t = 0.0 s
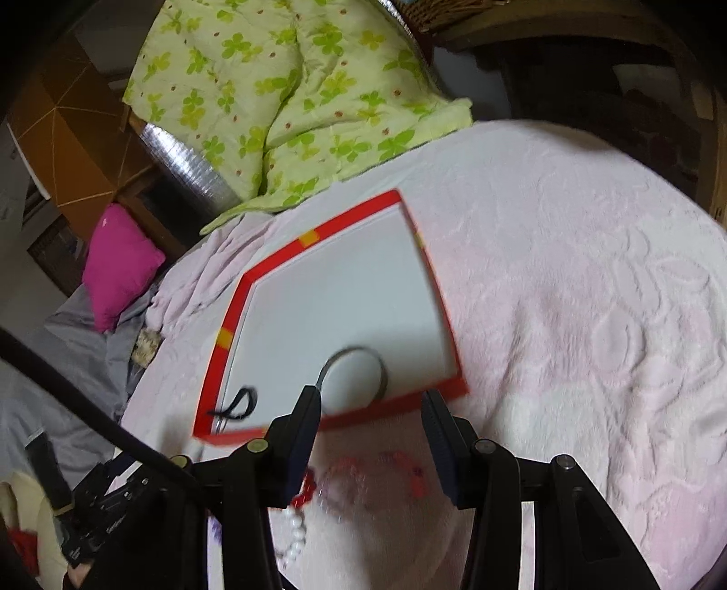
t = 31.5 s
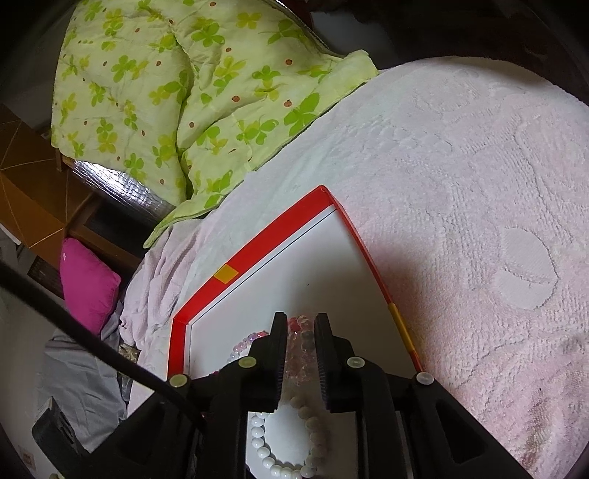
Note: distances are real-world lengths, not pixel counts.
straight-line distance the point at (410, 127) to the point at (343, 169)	8.9 cm
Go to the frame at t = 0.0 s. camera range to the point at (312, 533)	15.2 cm
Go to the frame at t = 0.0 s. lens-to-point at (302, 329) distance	28.0 cm
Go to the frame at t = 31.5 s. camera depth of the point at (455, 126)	14.4 cm
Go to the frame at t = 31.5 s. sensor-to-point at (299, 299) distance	17.0 cm
